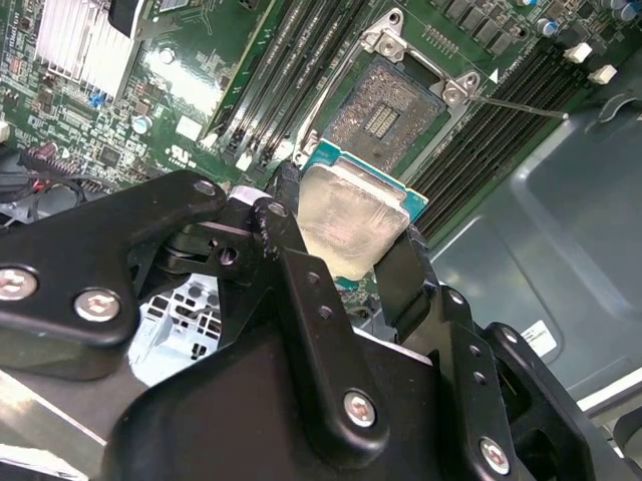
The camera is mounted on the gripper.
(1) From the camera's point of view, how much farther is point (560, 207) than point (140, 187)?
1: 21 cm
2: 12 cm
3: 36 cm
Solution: 2
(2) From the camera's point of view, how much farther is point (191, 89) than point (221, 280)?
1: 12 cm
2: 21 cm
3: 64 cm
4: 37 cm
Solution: 1
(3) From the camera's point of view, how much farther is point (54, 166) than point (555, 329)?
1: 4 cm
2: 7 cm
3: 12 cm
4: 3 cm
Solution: 2
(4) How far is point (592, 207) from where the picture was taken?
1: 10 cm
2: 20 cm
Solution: 2
